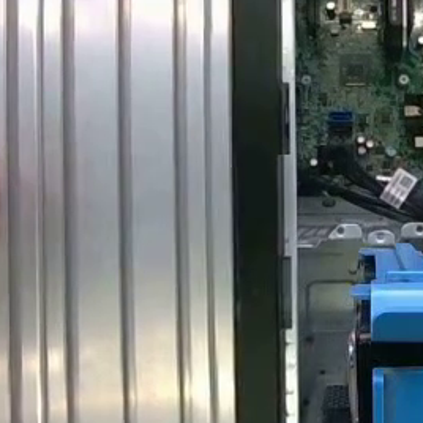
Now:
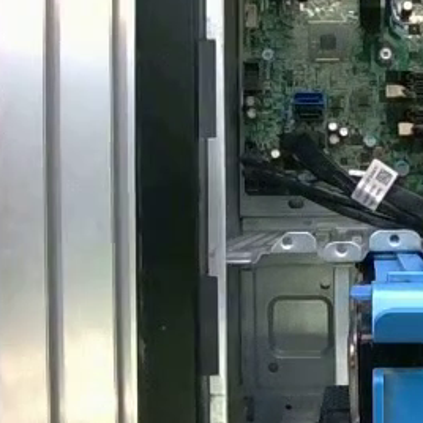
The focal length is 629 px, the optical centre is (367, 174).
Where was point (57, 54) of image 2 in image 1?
[128, 78]
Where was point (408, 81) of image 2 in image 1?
[422, 102]
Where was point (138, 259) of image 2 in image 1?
[234, 243]
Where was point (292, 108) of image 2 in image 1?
[327, 124]
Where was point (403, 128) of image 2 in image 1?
[419, 141]
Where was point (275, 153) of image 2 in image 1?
[313, 162]
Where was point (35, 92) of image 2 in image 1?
[110, 110]
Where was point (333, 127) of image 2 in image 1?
[361, 140]
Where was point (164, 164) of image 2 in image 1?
[254, 175]
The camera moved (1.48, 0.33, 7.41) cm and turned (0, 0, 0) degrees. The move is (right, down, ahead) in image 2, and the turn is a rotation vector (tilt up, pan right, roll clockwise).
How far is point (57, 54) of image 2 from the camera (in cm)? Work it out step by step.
In image 1: (128, 78)
Lens distortion: small
With the camera's turn undone = (128, 78) rotated by (0, 0, 0) degrees = (128, 78)
Shift in x = 128 - 57 = 71 px
Pixels from centre = 128 - 367 = -239 px
Depth = (focal length * move right - pixels from centre * move ahead) / shift = (629 * 1.48 - (-239) * 7.41) / 71 = (930.92 - (-1770.99)) / 71 = 2701.91 / 71 = 38.1 cm
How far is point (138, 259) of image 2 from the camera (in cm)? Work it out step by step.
In image 1: (234, 243)
Lens distortion: small
With the camera's turn undone = (234, 243) rotated by (0, 0, 0) degrees = (234, 243)
Shift in x = 234 - 138 = 96 px
Pixels from centre = 234 - 367 = -133 px
Depth = (focal length * move right - pixels from centre * move ahead) / shift = (629 * 1.48 - (-133) * 7.41) / 96 = (930.92 - (-985.53)) / 96 = 1916.45 / 96 = 20.0 cm
